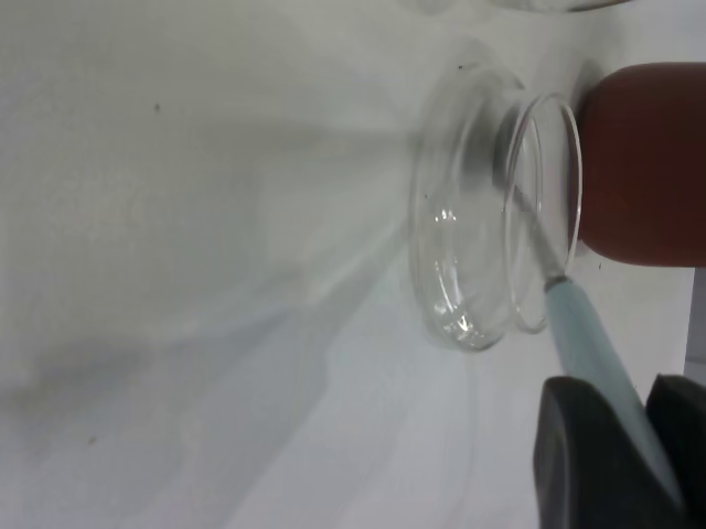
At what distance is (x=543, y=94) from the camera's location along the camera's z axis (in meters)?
0.266

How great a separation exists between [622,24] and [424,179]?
0.776 feet

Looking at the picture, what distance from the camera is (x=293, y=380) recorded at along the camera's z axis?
0.149 m

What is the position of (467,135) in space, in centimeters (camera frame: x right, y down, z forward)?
(3.3, -4.3, 21.1)

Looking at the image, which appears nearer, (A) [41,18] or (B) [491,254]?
(A) [41,18]

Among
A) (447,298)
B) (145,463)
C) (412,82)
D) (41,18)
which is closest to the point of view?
(41,18)

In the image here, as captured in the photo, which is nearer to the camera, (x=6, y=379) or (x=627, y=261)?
(x=6, y=379)

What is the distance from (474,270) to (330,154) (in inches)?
3.62

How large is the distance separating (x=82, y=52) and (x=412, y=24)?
0.326 feet

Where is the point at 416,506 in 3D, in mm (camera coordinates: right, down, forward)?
(17, 73, 211)

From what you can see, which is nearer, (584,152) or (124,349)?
(124,349)

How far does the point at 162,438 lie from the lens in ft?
0.389

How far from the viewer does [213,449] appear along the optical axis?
130 mm

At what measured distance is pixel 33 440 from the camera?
9.8cm

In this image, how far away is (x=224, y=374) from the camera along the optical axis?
0.426 feet

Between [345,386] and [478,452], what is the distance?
0.340 feet

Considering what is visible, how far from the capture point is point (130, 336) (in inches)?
4.34

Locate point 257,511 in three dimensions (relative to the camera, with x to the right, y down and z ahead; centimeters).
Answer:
(-2.2, 5.1, 14.4)

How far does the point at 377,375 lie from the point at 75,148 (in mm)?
104

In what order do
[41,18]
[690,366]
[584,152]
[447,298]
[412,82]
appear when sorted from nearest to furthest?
[41,18]
[412,82]
[447,298]
[584,152]
[690,366]

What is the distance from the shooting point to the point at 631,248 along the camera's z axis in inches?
11.71

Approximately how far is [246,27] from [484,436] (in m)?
0.182

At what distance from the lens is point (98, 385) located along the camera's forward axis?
0.106 meters
